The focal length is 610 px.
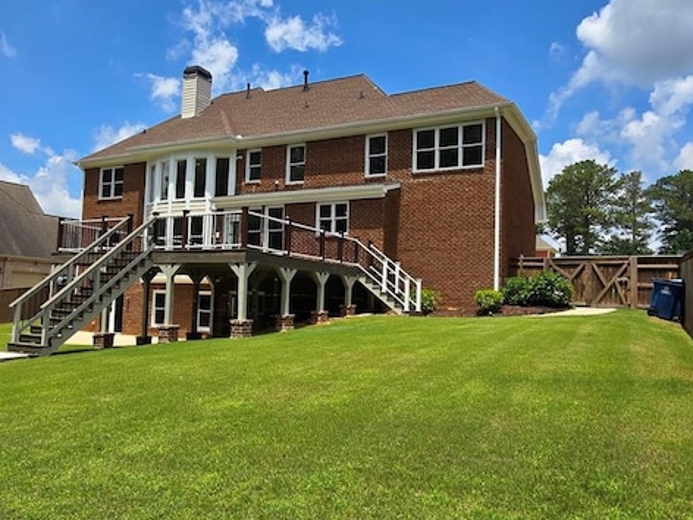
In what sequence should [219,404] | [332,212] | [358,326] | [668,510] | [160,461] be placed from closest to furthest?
[668,510] < [160,461] < [219,404] < [358,326] < [332,212]

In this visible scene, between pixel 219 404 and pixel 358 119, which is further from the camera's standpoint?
pixel 358 119

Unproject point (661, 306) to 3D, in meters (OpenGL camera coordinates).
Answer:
(7.36, -1.08, -14.75)

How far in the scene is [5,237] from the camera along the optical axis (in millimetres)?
37844

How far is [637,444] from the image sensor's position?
199 inches

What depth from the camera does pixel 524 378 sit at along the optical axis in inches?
289

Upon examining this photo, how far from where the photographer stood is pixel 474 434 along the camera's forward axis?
5349 mm

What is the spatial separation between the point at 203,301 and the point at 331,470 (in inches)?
757

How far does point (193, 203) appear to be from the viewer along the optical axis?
24036mm

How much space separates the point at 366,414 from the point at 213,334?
1423 centimetres

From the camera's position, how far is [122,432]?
221 inches

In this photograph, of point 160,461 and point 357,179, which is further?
point 357,179

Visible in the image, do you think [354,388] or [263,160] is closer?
[354,388]

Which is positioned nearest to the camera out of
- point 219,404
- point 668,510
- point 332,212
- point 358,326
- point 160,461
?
point 668,510

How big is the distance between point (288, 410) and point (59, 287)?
15.8 meters

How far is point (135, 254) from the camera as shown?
51.4ft

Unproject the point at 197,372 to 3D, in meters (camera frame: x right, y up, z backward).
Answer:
(-2.11, -1.59, -8.51)

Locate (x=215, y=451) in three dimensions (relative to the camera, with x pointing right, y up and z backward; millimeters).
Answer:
(-1101, -1604, -5032)

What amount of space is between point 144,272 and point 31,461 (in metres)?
11.1

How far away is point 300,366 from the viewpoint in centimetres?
867

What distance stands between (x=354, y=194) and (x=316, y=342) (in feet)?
35.1

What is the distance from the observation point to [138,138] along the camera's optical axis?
27272mm

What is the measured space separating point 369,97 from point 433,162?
4.96m
